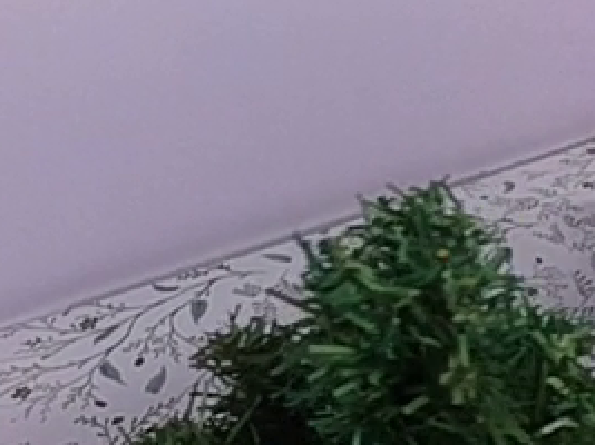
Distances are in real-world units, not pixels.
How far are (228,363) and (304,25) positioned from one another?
0.48 metres

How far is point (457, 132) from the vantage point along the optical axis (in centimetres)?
81.1

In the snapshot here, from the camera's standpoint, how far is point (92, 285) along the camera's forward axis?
66.8 centimetres

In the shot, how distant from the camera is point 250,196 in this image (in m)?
0.71

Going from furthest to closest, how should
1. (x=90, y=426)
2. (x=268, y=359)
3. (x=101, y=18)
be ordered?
(x=101, y=18) → (x=90, y=426) → (x=268, y=359)

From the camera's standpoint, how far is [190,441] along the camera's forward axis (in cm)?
22.7

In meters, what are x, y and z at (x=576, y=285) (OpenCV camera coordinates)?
(0.243, 0.057, 0.634)

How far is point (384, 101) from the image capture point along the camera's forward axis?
744 mm

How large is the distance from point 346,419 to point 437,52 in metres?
0.62

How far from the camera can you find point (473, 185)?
799mm

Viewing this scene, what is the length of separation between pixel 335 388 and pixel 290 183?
565mm

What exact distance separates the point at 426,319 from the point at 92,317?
0.50 metres

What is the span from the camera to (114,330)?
2.006 ft

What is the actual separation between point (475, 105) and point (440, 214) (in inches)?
24.23

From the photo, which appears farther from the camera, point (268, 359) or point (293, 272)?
point (293, 272)

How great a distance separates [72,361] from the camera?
577 mm

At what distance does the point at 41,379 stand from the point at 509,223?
1.498 feet

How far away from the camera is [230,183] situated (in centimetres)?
69.8

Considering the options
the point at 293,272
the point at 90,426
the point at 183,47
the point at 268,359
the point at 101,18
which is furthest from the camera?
the point at 293,272

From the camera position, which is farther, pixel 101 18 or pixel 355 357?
pixel 101 18

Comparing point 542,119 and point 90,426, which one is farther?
point 542,119

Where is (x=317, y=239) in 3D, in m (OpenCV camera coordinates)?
(0.019, 0.016, 0.726)

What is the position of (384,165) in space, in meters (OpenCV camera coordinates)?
(0.090, -0.059, 0.780)
